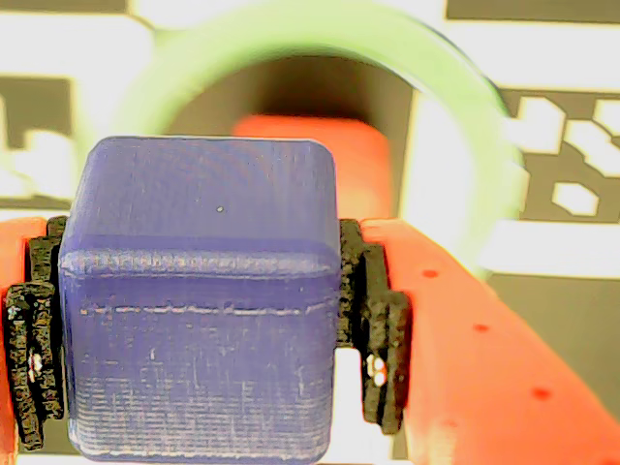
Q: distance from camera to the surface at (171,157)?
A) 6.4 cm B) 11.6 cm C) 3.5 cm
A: B) 11.6 cm
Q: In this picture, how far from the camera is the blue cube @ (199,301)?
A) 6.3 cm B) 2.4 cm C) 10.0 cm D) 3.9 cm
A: C) 10.0 cm
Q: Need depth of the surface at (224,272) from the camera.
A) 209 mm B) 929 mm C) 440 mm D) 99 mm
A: D) 99 mm
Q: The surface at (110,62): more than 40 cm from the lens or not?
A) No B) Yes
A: A) No
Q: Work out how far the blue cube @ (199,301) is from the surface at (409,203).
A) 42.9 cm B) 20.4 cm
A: B) 20.4 cm
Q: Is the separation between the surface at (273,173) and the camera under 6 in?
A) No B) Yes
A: B) Yes
